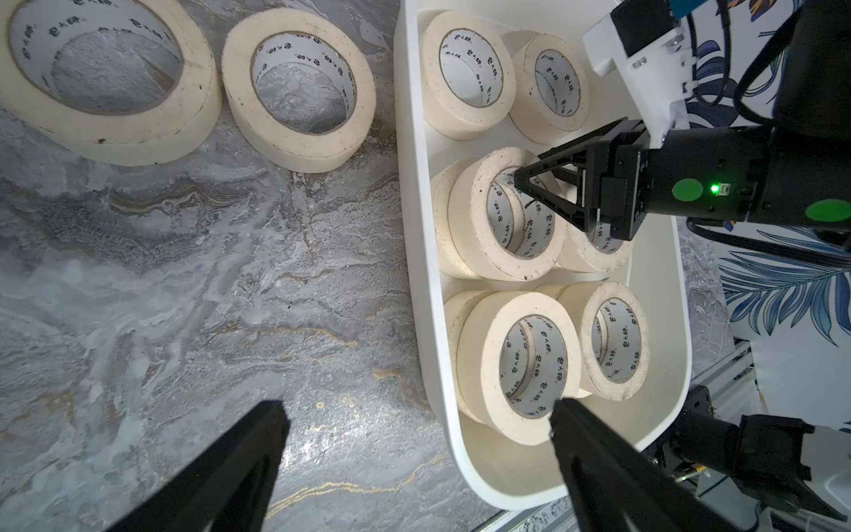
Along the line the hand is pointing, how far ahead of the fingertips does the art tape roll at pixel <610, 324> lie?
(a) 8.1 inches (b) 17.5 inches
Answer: a
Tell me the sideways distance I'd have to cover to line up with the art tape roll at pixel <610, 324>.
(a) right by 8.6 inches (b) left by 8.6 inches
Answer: a
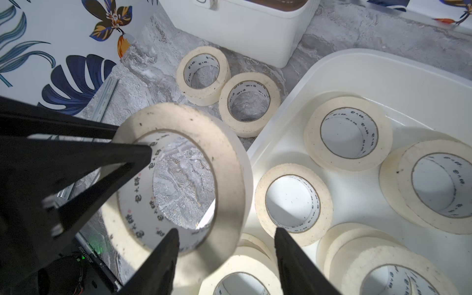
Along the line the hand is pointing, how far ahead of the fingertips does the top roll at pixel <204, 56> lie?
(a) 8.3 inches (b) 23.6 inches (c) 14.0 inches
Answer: c
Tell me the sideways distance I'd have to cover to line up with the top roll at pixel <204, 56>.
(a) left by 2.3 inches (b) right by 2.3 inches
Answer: a
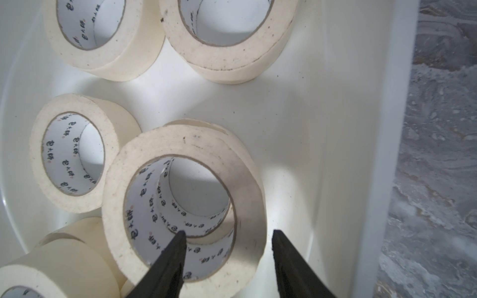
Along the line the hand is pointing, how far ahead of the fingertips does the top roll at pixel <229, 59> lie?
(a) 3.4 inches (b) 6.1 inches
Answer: a
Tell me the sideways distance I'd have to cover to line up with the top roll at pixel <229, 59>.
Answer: Left by 0.1 inches
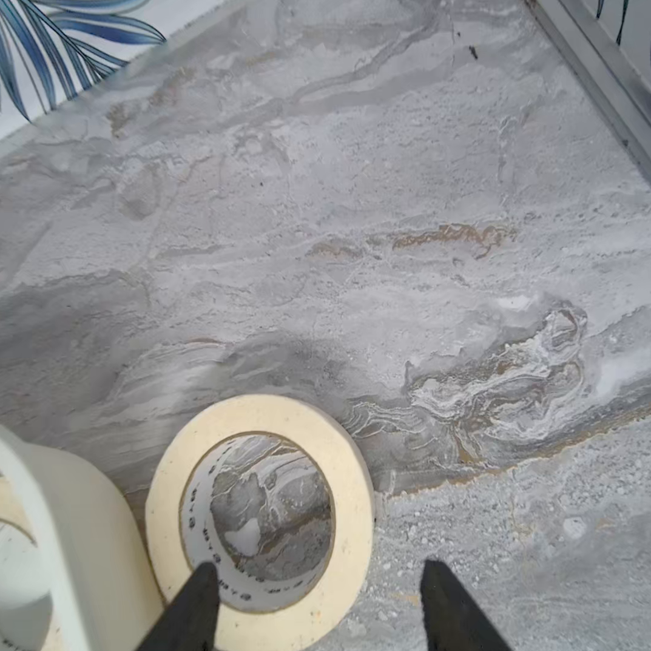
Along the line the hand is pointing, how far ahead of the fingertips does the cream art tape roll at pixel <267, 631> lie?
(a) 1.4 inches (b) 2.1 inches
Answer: b
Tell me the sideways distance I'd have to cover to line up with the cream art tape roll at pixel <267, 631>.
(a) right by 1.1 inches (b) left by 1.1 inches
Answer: b
